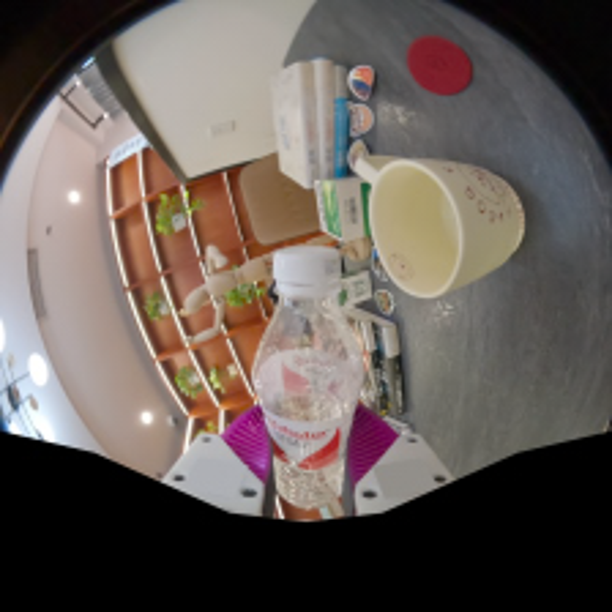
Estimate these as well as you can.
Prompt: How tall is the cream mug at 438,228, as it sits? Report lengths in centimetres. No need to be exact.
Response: about 11 cm

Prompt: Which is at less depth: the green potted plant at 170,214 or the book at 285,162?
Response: the book

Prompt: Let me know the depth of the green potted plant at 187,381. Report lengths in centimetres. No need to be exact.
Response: about 229 cm

